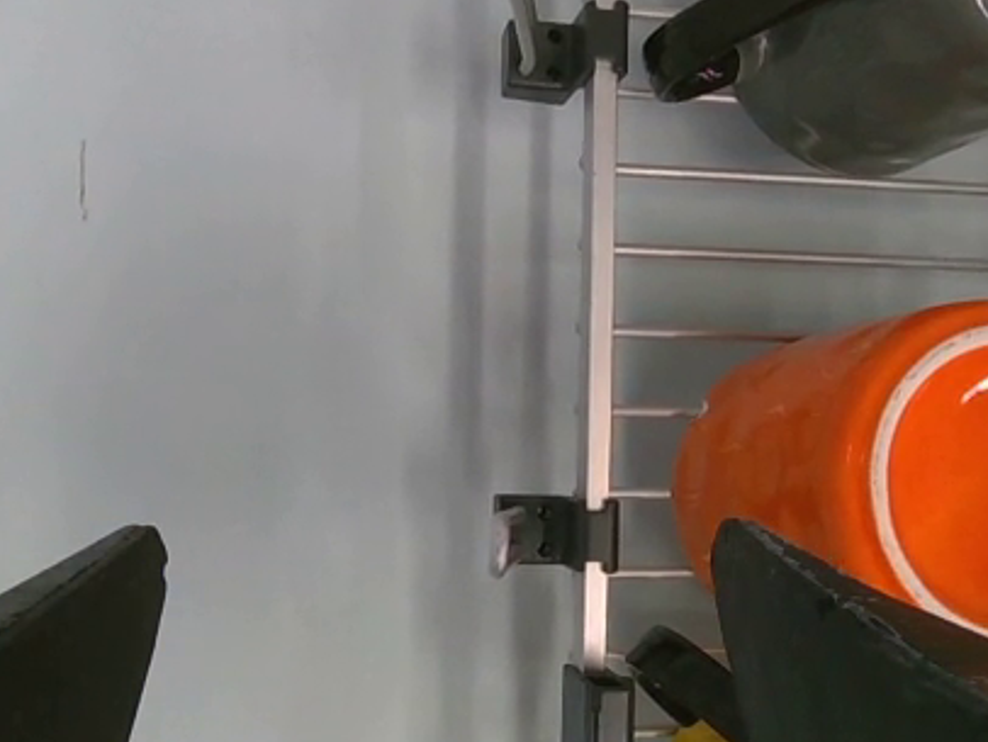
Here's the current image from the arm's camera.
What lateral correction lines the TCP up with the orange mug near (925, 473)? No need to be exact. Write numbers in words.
four inches to the right

